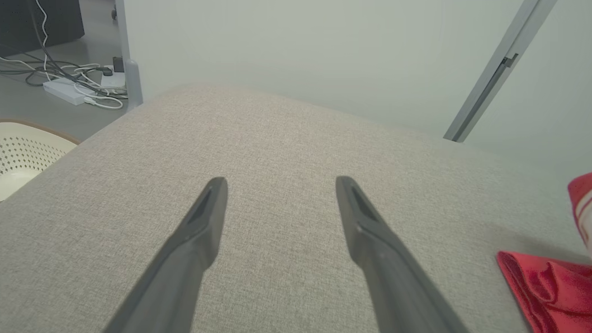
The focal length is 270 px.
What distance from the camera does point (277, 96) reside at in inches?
20.26

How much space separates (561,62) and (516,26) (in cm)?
15.3

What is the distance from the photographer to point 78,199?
0.775 ft

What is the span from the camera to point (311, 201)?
27.8 centimetres

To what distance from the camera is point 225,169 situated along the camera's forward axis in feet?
0.969

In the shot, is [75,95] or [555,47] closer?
[555,47]

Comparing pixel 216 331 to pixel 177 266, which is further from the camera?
pixel 216 331

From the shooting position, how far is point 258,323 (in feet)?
0.612

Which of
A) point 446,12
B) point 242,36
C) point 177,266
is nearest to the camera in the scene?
point 177,266

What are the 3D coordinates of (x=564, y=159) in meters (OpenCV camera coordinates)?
(0.770, -0.020, 0.774)

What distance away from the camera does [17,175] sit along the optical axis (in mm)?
679

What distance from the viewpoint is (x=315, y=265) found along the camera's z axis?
22.6 cm

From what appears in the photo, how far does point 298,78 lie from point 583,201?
0.644 metres

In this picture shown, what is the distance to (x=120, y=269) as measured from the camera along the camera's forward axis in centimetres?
19.3

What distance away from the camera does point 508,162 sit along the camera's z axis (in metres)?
0.464

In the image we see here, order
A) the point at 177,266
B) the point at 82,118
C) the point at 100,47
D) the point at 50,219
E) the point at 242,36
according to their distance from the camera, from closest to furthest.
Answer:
the point at 177,266 < the point at 50,219 < the point at 242,36 < the point at 82,118 < the point at 100,47

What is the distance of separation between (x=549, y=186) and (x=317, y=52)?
55.4cm

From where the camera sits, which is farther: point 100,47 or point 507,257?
point 100,47

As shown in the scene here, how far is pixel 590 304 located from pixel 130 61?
1.046m

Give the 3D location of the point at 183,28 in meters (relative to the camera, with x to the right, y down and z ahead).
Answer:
(-0.307, -0.377, 0.727)

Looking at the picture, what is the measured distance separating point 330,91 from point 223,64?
0.311 metres

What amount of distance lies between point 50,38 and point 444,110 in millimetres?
1827

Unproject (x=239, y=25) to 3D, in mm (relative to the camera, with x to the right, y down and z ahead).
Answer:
(-146, -368, 702)
